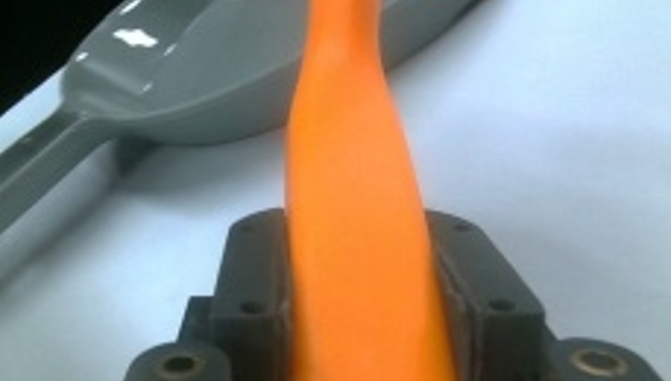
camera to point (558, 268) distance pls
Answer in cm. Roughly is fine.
14 centimeters

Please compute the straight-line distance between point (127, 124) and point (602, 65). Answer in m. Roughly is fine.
0.15 meters

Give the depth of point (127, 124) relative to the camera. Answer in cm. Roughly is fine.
22 centimeters

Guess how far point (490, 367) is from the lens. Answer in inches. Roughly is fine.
3 inches

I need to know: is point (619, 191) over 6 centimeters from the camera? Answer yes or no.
Yes

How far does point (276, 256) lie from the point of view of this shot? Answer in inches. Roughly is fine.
4 inches

